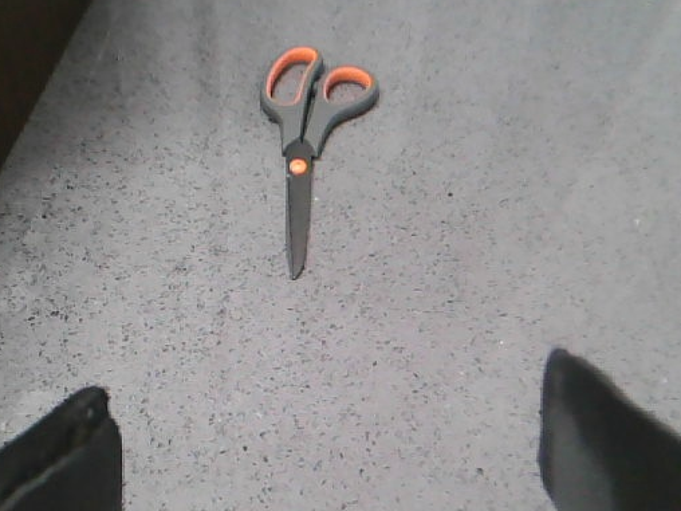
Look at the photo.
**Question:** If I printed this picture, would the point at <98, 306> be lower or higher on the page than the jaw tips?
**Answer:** The point at <98, 306> is higher in the picture.

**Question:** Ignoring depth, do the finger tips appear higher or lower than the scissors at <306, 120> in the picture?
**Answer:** The finger tips are lower in the picture.

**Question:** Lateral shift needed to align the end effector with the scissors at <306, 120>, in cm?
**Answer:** Should be 1.5 cm left.

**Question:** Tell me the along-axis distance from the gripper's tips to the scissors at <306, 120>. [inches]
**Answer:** The scissors at <306, 120>: 13.0 in.

